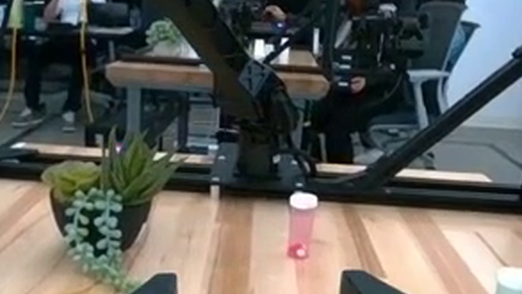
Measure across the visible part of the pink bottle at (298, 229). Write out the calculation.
Physical size ≈ 6.8 cm
Endpoints: (294, 258), (305, 193)
Apparent size = √((305 − 294)² + (258 − 193)²) = 66 px
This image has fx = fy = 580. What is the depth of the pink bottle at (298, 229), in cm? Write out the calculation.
Distance from the camera = focal length × physical size / apparent size = 580 × 6.8 / 66 = 59.8 cm
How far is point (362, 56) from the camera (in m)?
2.47
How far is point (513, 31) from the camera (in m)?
3.68
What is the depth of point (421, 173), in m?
0.83
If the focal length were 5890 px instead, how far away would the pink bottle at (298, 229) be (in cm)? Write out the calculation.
Distance from the camera = focal length × physical size / apparent size = 5890 × 6.8 / 66 = 606.8 cm
